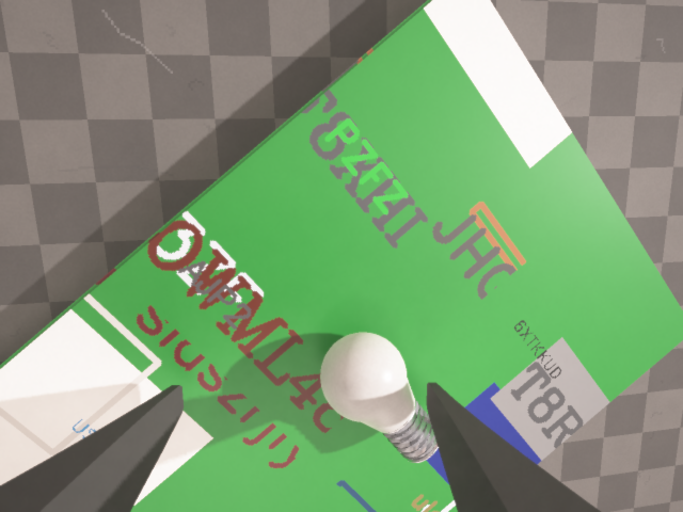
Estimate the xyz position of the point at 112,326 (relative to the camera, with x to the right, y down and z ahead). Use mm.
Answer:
(-64, 20, 115)

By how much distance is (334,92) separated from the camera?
113 mm

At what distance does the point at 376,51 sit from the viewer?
112mm

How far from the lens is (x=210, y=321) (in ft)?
0.389

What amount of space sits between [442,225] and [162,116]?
91 millimetres

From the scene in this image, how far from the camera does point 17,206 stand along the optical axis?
122 mm

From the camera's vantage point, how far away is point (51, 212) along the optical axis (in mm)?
124

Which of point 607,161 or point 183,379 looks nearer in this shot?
point 183,379

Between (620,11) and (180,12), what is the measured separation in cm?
14.4

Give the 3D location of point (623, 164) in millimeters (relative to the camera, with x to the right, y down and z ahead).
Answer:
(103, -33, 149)

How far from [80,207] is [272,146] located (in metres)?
0.064

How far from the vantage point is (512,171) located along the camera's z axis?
12.4 cm

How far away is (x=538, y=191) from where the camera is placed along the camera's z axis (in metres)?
0.127

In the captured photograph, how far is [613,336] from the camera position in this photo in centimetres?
14.0

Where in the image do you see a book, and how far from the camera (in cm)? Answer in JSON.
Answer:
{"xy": [342, 241], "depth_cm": 12.0}

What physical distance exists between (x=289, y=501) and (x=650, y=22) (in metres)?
0.203

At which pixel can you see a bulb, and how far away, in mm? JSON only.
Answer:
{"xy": [377, 393], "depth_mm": 104}
